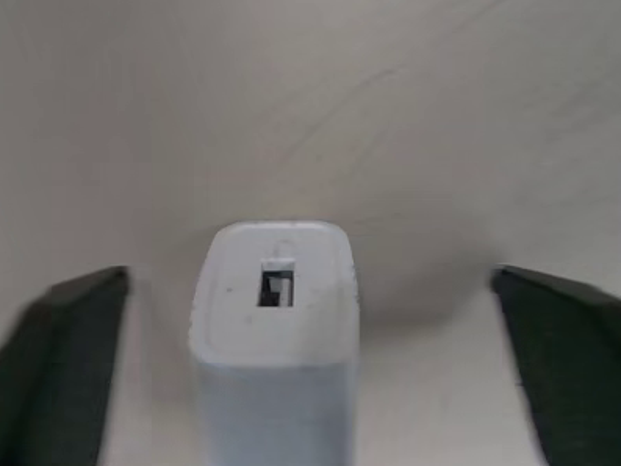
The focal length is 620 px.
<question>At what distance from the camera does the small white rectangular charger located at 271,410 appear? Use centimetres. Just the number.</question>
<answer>8.0</answer>
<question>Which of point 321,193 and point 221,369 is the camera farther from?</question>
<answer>point 321,193</answer>
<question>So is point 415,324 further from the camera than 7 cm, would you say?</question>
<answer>Yes</answer>
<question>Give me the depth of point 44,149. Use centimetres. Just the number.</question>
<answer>9.5</answer>
